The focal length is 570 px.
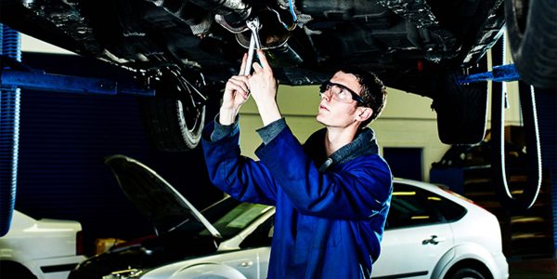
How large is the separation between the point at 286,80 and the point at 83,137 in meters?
5.41

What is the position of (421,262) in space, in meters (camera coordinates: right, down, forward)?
(1.12, 0.96, 4.43)

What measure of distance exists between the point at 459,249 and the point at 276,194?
10.1ft

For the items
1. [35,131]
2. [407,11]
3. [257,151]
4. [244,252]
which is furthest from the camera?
[35,131]

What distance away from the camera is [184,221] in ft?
13.5

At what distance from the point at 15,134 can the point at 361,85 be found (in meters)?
1.34

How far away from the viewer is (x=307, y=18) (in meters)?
2.16

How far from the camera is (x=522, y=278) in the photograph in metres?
6.95

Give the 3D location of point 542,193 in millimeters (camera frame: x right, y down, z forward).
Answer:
(3897, 801, 8383)

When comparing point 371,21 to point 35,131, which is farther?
point 35,131

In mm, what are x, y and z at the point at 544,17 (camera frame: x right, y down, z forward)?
(532, -244, 1137)

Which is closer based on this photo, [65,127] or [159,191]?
[159,191]

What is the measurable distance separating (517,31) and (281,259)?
100cm

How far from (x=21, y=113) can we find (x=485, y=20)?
22.1 feet

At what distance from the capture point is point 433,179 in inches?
349

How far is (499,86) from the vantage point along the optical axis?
2961 millimetres

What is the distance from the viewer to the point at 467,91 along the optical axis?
303 cm

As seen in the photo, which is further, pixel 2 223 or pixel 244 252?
pixel 244 252

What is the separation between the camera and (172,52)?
104 inches

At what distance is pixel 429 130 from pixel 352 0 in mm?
7676

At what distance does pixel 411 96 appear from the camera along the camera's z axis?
369 inches

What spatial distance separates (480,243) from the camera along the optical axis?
480 cm

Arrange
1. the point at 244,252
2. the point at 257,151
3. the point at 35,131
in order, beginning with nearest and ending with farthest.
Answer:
the point at 257,151 → the point at 244,252 → the point at 35,131
